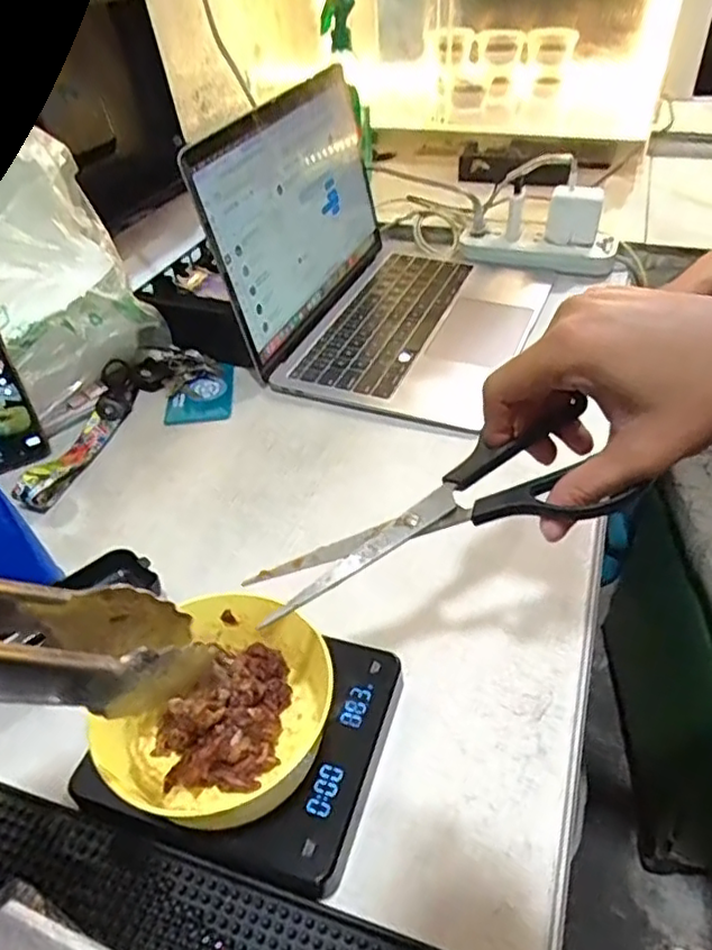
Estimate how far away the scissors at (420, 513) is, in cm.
31.8
